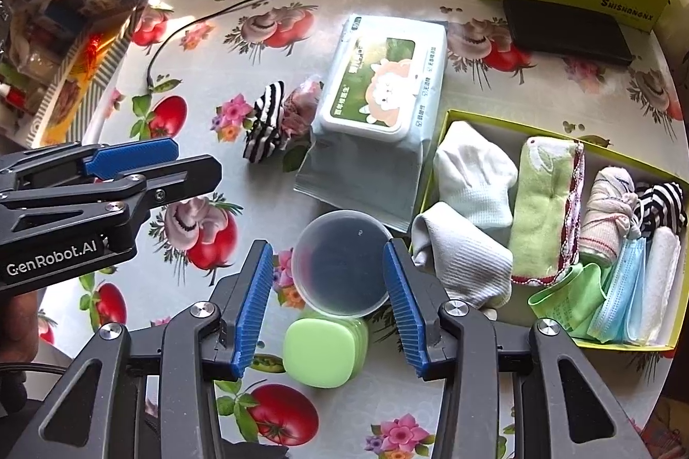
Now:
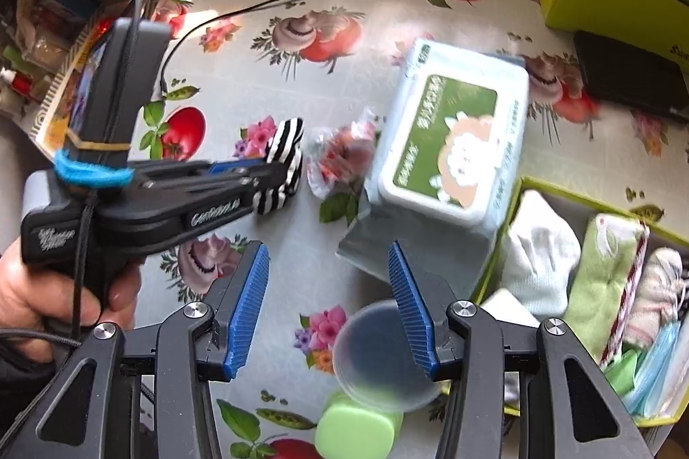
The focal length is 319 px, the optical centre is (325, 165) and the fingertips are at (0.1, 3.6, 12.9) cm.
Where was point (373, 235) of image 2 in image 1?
[321, 166]
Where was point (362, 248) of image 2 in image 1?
[314, 180]
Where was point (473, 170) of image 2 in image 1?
[395, 98]
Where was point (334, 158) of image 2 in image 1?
[290, 116]
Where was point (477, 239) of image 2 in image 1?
[405, 152]
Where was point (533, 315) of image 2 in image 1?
[476, 226]
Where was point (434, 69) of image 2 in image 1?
[363, 32]
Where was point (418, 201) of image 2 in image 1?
[351, 126]
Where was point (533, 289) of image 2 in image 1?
[470, 202]
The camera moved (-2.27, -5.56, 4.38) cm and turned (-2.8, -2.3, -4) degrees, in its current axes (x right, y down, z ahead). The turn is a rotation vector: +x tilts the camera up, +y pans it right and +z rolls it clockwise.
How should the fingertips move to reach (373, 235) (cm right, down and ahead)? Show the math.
In image 1: (321, 166)
Lens distortion: small
Corrected for the turn = (321, 166) rotated by (2.8, 2.3, 4) degrees = (334, 151)
Disparity in y = 151 - 235 = -84 px
Pixels from centre = 151 - 165 = -14 px
Depth = (focal length * move down - pixels from centre * move ahead) / disparity = (319 * (-5.56) - (-14) * 4.38) / (-84) = (-1773.64 - (-61.32)) / (-84) = -1712.32 / (-84) = 20.4 cm
Right of the camera = (x - centre x) * depth / focal length = (373 - 325) * 20.4 / 319 = 3.1 cm
Down from the camera = (y - centre y) * depth / focal length = (235 - 165) * 20.4 / 319 = 4.5 cm
Offset = (right, down, depth) - fingertips = (3.1, 4.5, 20.4) - (0.1, 3.6, 12.9) = (3.0, 0.9, 7.5) cm
If I closed now, would that point be between the fingertips? no
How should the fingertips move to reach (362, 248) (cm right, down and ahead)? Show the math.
In image 1: (314, 180)
Lens distortion: small
Corrected for the turn = (314, 180) rotated by (2.8, 2.3, 4) degrees = (326, 164)
Disparity in y = 164 - 248 = -84 px
Pixels from centre = 164 - 165 = -1 px
Depth = (focal length * move down - pixels from centre * move ahead) / disparity = (319 * (-5.56) - (-1) * 4.38) / (-84) = (-1773.64 - (-4.38)) / (-84) = -1769.26 / (-84) = 21.1 cm
Right of the camera ≈ 2.5 cm
Down from the camera ≈ 5.7 cm
Offset = (right, down, depth) - fingertips = (2.5, 5.7, 21.1) - (0.1, 3.6, 12.9) = (2.4, 2.1, 8.2) cm
If I closed now, would that point be between the fingertips? no
